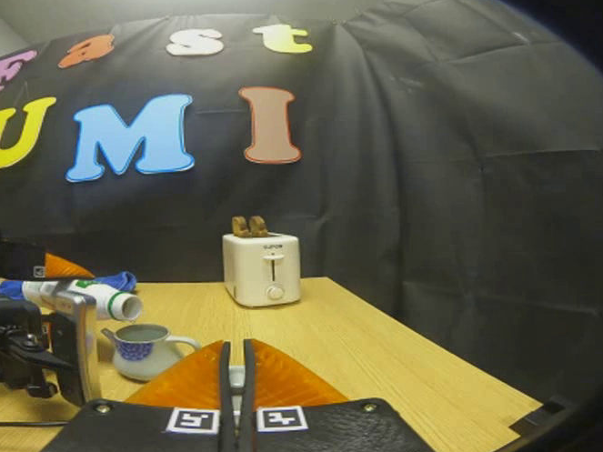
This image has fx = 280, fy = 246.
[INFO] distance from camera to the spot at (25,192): 50.0 centimetres
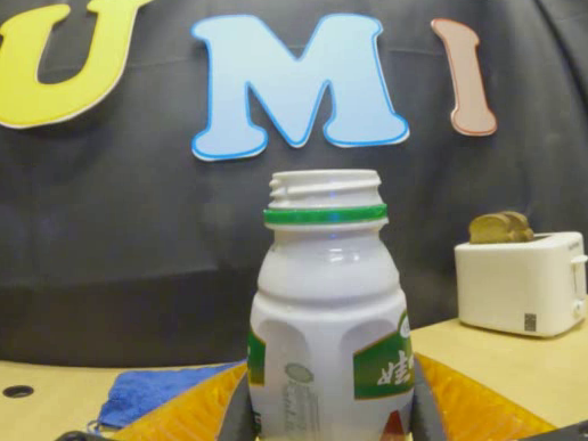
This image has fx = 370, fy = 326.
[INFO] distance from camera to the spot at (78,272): 52.9 centimetres
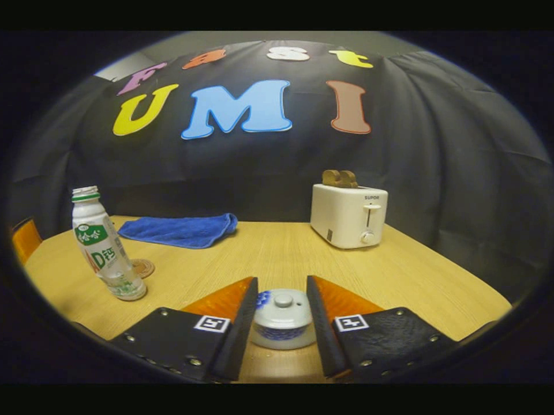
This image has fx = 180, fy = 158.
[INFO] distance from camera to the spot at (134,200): 58.6 centimetres
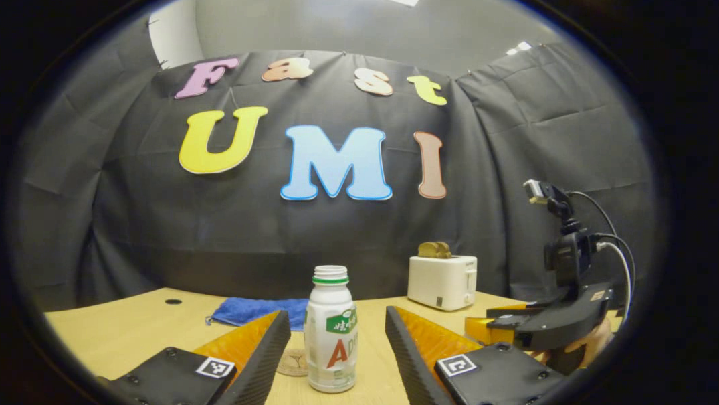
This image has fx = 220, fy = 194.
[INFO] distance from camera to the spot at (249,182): 64.7 centimetres
